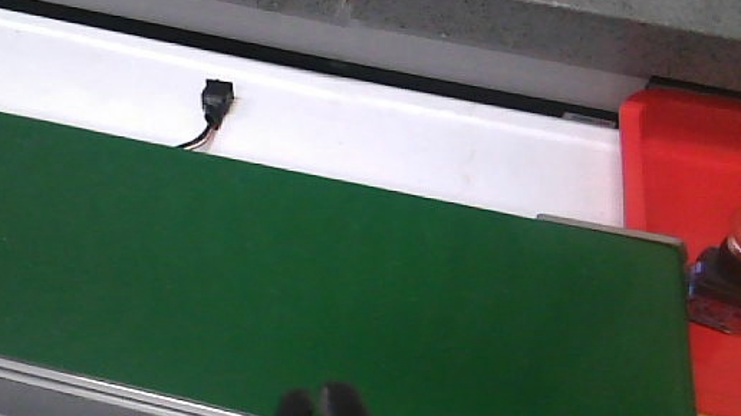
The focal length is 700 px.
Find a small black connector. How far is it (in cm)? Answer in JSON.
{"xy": [218, 91], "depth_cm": 50.3}
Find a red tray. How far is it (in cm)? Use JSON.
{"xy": [697, 151], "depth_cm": 49.1}
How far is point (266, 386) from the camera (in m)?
0.308
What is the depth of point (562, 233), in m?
0.362
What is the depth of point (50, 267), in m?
0.342
